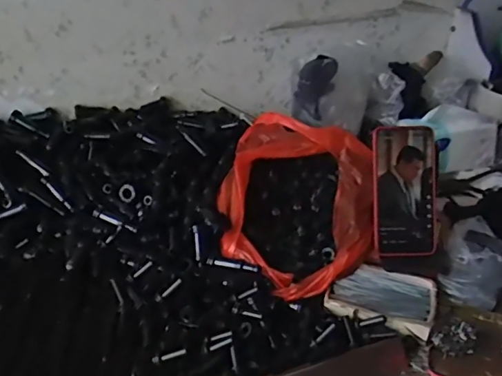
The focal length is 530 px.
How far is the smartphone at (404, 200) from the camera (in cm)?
67.1
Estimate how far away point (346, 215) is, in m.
0.635
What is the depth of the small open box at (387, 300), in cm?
65.2
